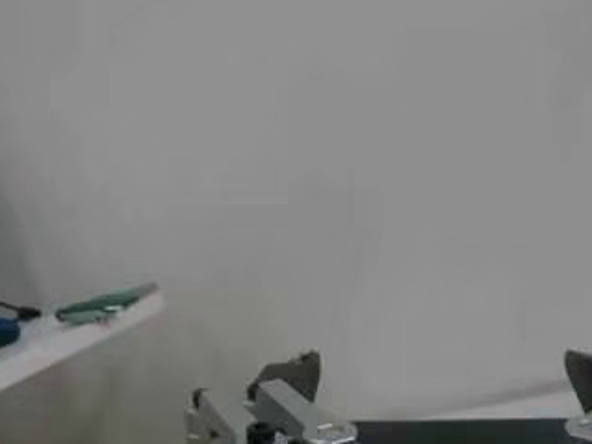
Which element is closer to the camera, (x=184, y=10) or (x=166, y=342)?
(x=184, y=10)

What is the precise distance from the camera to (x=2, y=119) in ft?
2.60

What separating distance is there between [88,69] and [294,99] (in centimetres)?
24.7

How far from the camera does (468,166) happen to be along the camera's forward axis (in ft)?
2.01

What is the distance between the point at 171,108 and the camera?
0.72 m

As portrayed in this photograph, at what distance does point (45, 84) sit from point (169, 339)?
32.7cm

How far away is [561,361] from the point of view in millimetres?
607

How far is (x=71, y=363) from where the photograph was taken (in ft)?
2.64

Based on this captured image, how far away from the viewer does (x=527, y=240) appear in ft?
1.98

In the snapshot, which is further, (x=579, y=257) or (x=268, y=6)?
(x=268, y=6)

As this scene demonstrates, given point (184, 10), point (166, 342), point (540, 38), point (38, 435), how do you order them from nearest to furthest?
point (540, 38) < point (184, 10) < point (166, 342) < point (38, 435)

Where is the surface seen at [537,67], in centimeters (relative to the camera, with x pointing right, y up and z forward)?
(24.1, 15.5, 57.7)

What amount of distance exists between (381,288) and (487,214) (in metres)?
0.14

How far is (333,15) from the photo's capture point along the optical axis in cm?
64.1

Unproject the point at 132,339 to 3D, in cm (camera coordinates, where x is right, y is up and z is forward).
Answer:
(-18.8, -13.9, 77.2)

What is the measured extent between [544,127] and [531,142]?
0.02m

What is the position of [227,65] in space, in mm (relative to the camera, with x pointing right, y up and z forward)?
(-71, 170, 688)

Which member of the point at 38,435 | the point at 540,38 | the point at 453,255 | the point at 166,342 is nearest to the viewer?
the point at 540,38

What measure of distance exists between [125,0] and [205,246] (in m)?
0.28

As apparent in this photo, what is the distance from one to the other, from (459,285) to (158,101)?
39.1 cm

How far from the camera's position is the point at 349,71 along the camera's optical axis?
64.3 centimetres

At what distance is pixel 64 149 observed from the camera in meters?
0.77
